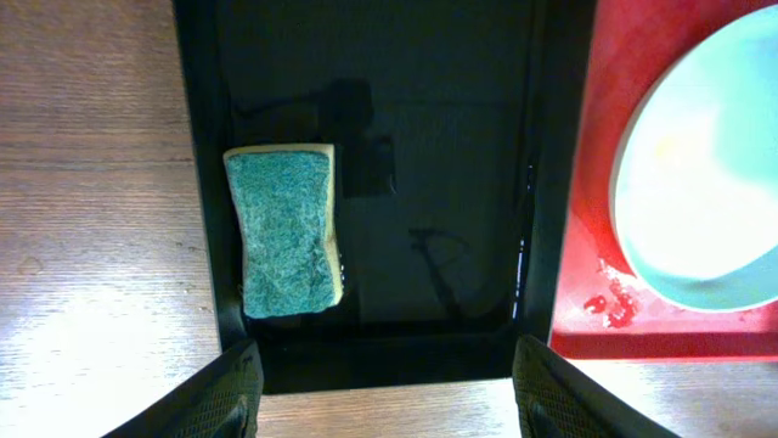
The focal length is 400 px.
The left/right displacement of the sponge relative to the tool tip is 5.3 centimetres left.
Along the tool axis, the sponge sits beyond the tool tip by 11.1 centimetres.
